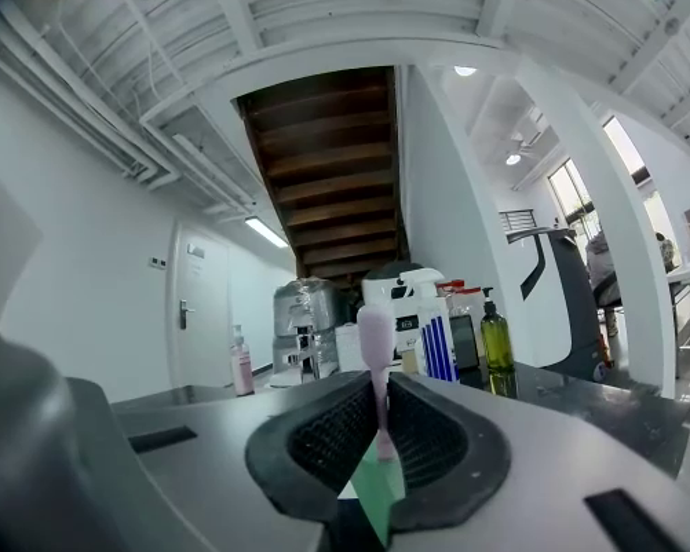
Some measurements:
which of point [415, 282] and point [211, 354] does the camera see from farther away point [211, 354]
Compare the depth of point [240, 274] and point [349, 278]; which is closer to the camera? point [349, 278]
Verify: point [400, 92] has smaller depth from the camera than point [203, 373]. yes
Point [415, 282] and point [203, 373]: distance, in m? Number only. 2.94
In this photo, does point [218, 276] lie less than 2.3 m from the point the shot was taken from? no
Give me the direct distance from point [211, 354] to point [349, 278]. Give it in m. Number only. 2.08
